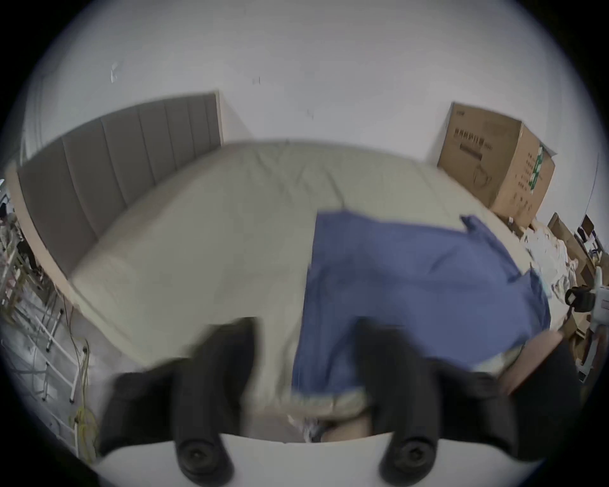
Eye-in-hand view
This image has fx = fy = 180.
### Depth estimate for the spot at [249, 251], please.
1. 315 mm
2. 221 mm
1.

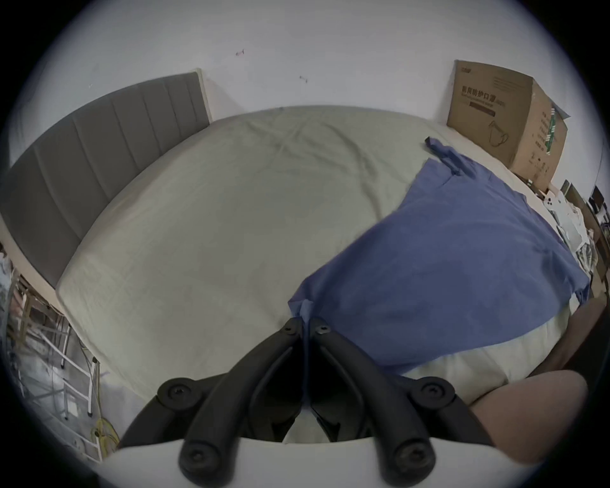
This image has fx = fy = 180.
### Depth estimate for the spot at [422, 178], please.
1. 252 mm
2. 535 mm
1.

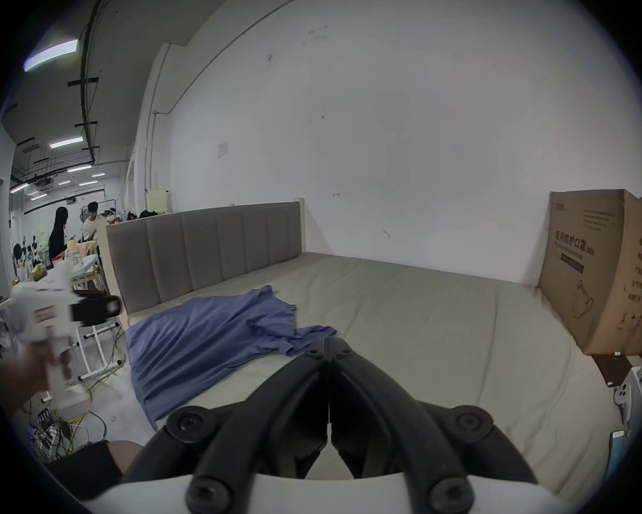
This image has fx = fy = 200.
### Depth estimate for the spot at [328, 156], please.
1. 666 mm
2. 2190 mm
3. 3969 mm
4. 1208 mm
4.

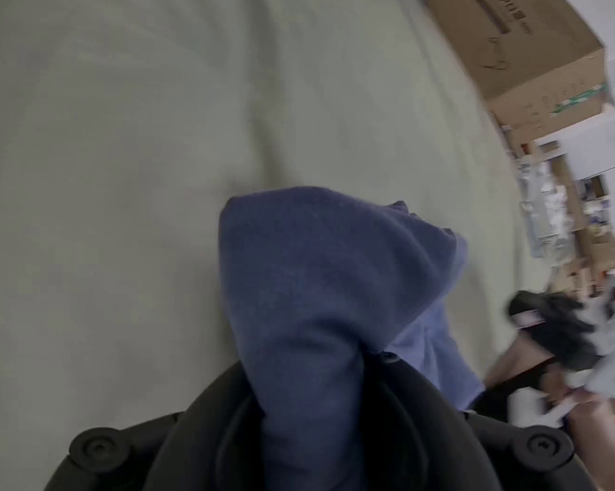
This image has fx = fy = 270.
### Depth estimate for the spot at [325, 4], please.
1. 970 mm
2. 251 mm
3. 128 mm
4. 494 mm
2.

